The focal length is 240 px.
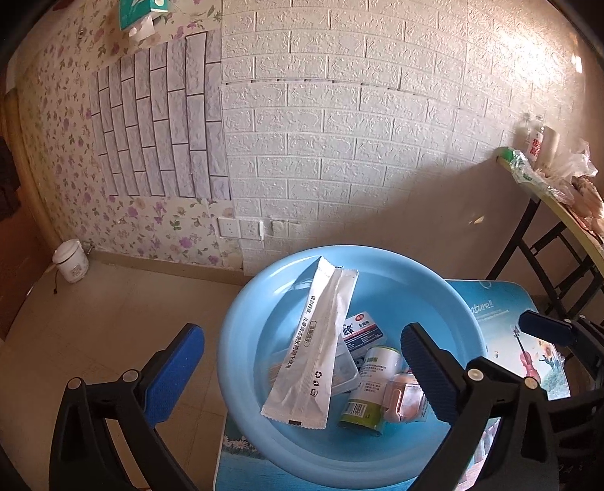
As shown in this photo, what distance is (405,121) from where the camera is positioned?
55.5 centimetres

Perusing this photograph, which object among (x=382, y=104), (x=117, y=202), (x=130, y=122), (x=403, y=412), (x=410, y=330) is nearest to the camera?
(x=410, y=330)

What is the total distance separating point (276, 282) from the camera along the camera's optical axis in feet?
0.81

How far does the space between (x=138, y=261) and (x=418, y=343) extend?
1359 millimetres

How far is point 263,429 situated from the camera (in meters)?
0.12

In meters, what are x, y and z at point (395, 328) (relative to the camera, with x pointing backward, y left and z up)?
(-0.277, -0.122, -0.107)

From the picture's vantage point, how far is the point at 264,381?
0.20 m

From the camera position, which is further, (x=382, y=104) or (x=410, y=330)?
(x=382, y=104)

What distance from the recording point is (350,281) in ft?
0.84

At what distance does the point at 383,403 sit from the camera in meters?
0.17

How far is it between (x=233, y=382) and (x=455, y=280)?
0.41 metres

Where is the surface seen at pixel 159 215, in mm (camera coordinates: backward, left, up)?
(-862, 601, 134)

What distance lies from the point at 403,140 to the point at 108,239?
1.47 meters

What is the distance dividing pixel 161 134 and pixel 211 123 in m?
0.21

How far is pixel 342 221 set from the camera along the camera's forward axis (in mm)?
793

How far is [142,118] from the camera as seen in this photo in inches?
23.50

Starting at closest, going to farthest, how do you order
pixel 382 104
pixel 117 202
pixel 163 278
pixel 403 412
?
pixel 403 412 → pixel 382 104 → pixel 117 202 → pixel 163 278

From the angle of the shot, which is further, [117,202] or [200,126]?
[117,202]

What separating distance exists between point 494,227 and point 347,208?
2.018ft

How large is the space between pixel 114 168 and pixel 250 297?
0.98 metres

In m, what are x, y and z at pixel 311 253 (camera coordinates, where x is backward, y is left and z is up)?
(-0.270, -0.011, -0.009)

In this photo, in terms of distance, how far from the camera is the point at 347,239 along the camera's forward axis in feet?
2.75
